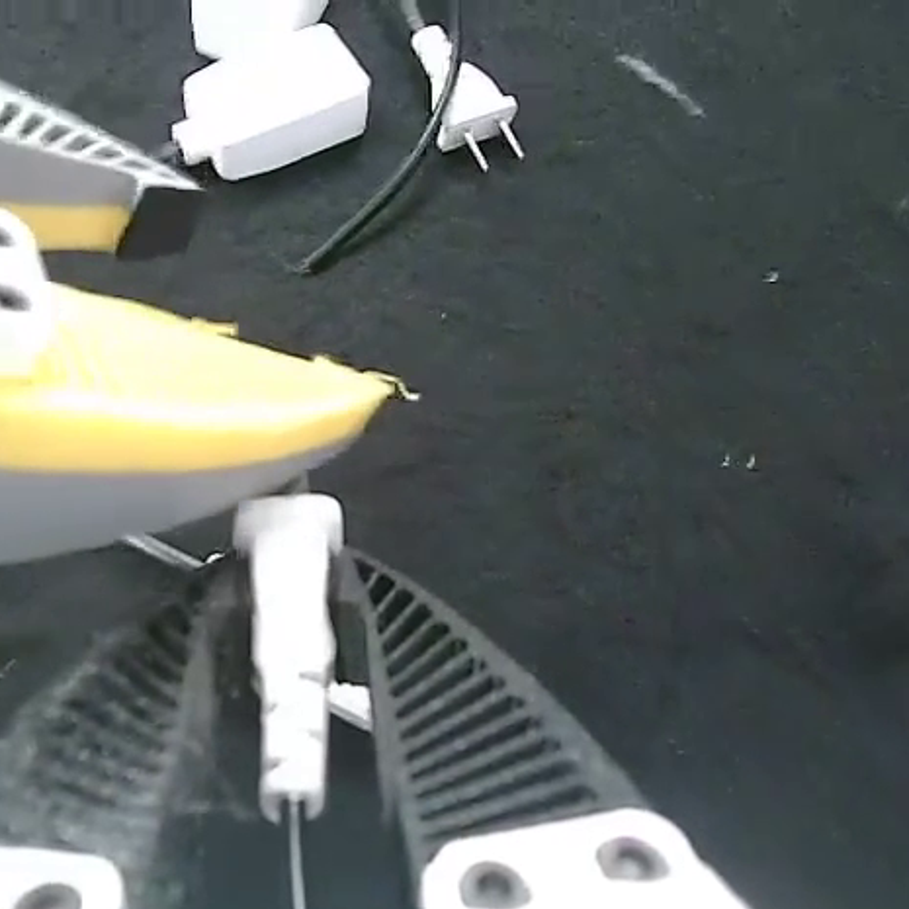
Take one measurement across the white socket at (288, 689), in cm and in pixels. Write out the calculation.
True span ~ 4.0 cm
Edges: (288, 497), (288, 800)
Apparent span = 800 - 497 = 303 px
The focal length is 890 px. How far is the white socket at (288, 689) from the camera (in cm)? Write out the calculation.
Distance = focal length * true span / apparent span = 890 * 4.0 / 303 = 11.7 cm
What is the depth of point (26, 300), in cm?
8.2
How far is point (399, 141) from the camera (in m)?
0.272
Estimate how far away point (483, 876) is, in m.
0.075
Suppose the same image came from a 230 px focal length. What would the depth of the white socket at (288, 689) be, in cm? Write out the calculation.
Distance = focal length * true span / apparent span = 230 * 4.0 / 303 = 3.0 cm
